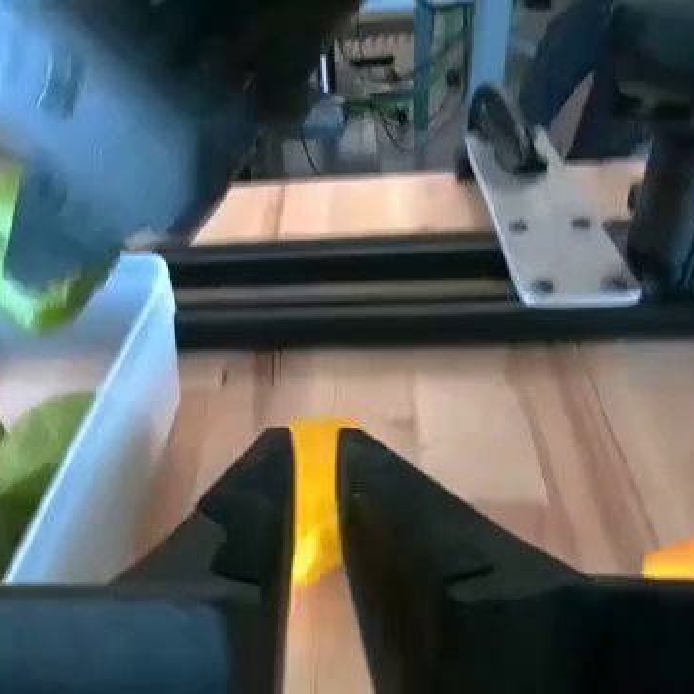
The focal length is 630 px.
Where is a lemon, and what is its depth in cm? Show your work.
Position in the image: (313, 506)
Endpoints: (322, 419), (322, 577)
Span in the image = 577 - 419 = 158 px
Real span ≈ 5.1 cm
Distance from the camera = focal length · real span / span in the image = 630 · 5.1 / 158 = 20.3 cm
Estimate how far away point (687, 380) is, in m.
0.256
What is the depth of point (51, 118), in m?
0.087
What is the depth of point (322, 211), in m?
0.398
